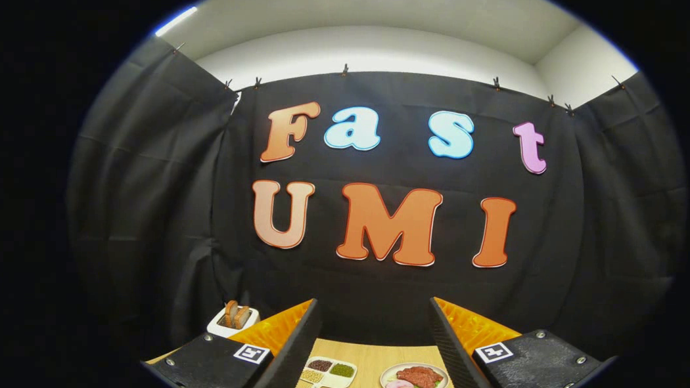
the point at x=361, y=278 observed depth	74.1 cm
depth at the table at x=365, y=362	48.9 cm
depth at the point at x=391, y=52	90.5 cm
